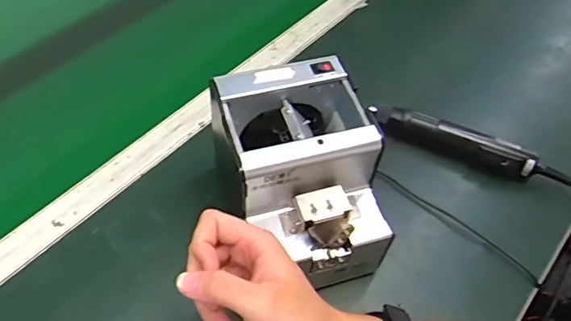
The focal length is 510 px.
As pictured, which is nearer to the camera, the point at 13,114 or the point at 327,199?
the point at 327,199

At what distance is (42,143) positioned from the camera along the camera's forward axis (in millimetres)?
1035

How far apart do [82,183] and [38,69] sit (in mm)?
541

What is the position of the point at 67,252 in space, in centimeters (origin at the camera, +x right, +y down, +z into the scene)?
(-22.0, 9.2, 51.3)

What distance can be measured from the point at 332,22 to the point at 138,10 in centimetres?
43.4

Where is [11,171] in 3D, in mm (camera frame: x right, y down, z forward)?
(-550, 22, 1024)

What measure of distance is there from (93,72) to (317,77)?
28.43 inches

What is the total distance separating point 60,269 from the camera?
50.1 centimetres

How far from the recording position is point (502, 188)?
59.3 centimetres

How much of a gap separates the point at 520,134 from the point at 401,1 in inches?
12.23

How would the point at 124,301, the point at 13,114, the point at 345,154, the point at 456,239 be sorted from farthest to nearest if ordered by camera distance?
the point at 13,114 > the point at 456,239 > the point at 124,301 > the point at 345,154

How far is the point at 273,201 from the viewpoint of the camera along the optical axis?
464 mm

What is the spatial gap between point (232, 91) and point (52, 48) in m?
0.683

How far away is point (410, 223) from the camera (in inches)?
21.96

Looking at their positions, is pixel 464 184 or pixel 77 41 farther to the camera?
pixel 77 41

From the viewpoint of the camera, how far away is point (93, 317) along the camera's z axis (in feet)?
1.549

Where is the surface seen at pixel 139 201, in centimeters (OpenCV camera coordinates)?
(-15.7, 4.4, 54.8)

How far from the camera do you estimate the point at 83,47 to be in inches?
39.68

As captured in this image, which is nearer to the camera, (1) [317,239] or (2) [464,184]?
(1) [317,239]

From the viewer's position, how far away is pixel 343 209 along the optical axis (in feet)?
1.451

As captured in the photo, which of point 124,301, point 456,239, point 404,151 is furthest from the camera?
point 404,151

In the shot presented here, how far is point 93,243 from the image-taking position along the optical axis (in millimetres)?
518

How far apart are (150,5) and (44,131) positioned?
33.3cm
